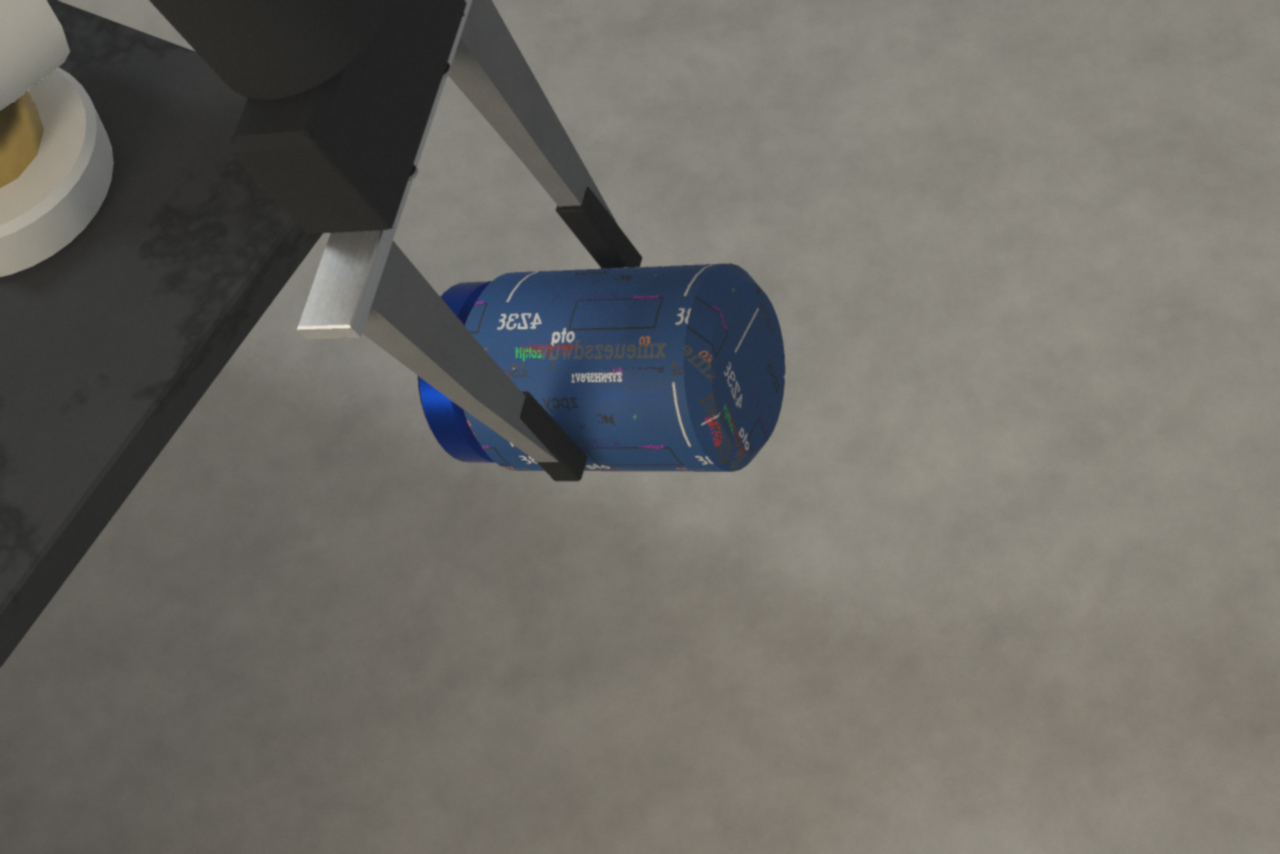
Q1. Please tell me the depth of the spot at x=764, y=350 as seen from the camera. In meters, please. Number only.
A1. 0.73

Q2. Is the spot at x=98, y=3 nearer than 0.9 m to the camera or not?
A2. No

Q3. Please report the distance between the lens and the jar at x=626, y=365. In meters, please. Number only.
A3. 0.71

